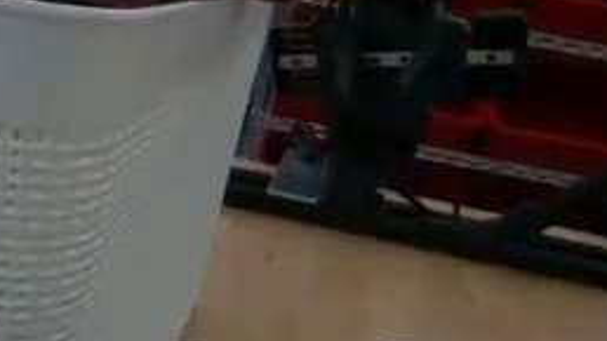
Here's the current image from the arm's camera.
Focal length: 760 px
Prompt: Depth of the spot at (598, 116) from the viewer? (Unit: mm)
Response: Looks like 2338 mm.

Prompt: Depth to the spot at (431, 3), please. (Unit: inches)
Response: Close to 22.8 in.

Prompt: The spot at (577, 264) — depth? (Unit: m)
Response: It's about 0.776 m away.

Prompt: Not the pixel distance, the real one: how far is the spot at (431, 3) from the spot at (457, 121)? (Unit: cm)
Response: That's roughly 169.7 cm.

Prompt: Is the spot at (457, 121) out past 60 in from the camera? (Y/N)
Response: Y

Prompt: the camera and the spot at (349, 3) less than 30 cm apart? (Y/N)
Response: N

